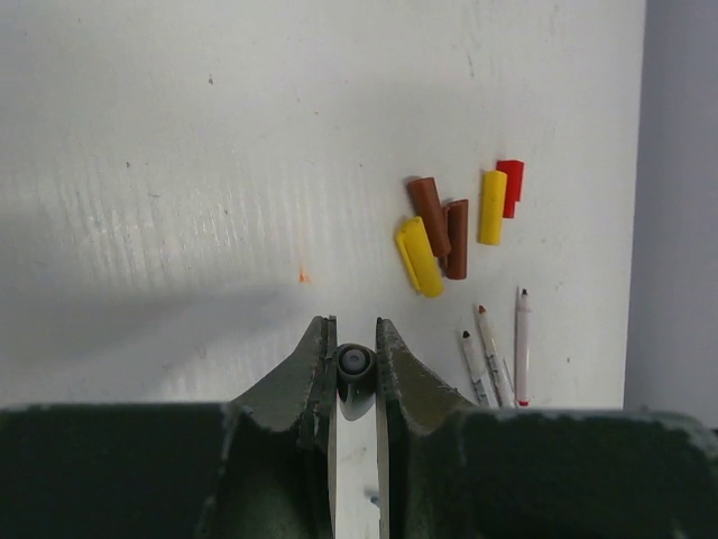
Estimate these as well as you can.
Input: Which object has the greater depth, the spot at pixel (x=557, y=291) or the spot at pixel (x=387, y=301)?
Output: The spot at pixel (x=557, y=291).
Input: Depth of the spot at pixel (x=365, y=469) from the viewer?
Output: 21 cm.
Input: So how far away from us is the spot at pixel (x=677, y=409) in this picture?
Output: 50 cm.
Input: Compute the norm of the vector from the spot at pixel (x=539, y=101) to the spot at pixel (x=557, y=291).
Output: 14 cm.
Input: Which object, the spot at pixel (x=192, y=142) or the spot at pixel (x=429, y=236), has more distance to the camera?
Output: The spot at pixel (x=429, y=236).
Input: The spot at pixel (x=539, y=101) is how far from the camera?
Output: 29 cm.
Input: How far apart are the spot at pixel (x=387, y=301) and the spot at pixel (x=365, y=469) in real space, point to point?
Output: 8 cm.
